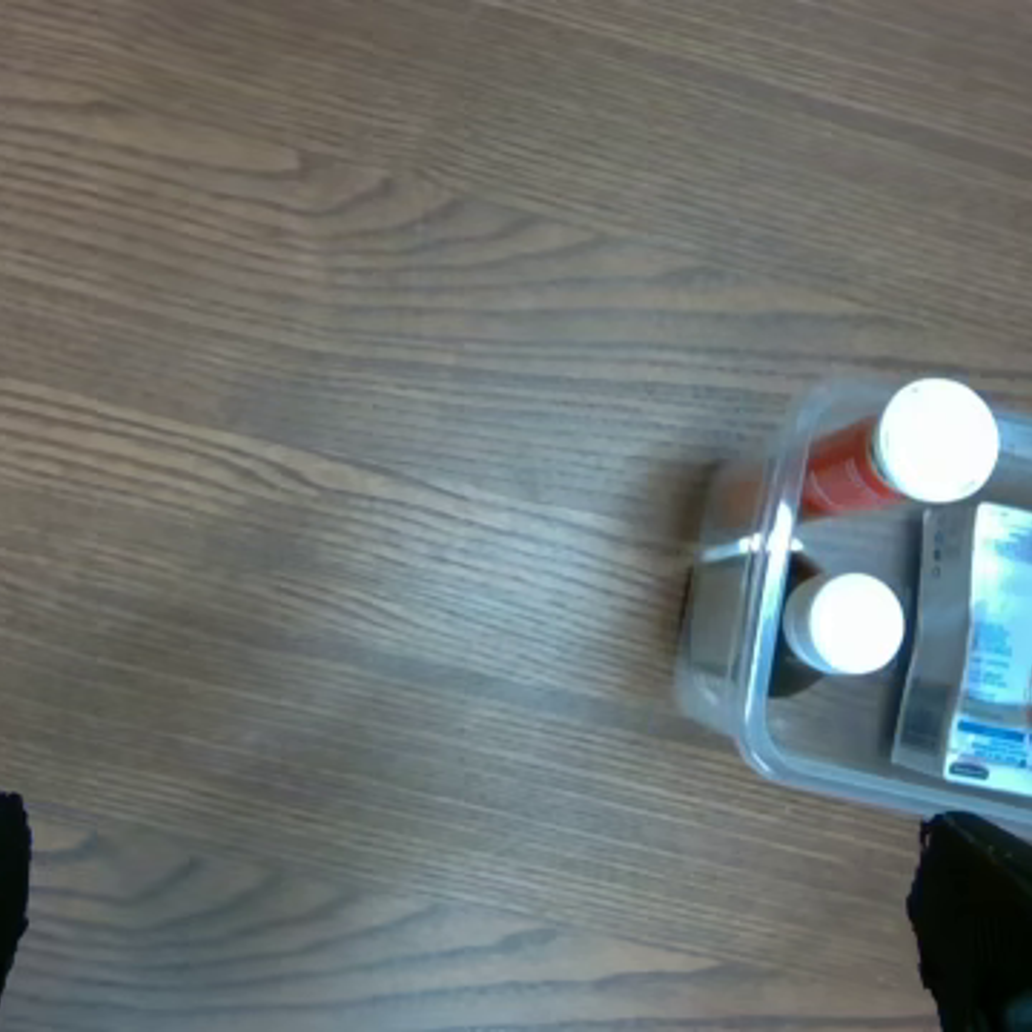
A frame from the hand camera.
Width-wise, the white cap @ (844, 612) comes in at 0.034 m.
